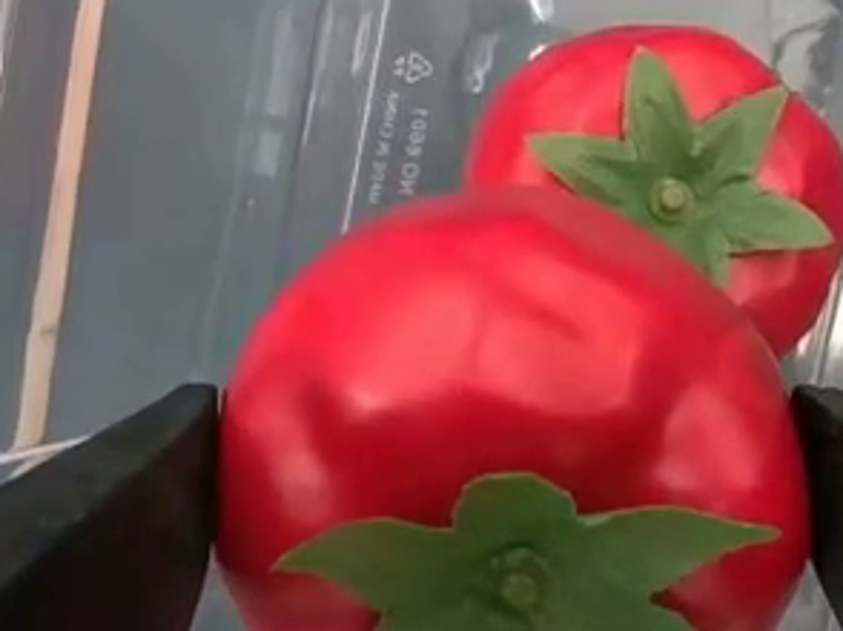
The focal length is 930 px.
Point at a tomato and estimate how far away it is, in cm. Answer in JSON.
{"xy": [503, 368], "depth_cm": 8.6}
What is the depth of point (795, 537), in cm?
9.0
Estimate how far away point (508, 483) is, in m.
0.081
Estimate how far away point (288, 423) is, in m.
0.090
